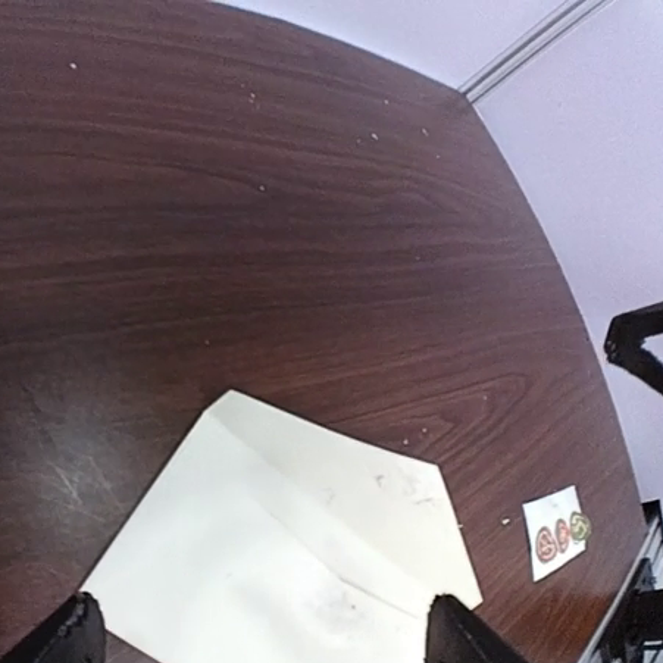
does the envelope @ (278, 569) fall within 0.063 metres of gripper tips nope
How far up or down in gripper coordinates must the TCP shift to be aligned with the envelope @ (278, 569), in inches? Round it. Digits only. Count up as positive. -4
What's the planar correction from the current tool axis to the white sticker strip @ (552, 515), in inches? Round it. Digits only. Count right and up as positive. (+10, -7)
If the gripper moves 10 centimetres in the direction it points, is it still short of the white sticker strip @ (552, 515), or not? yep
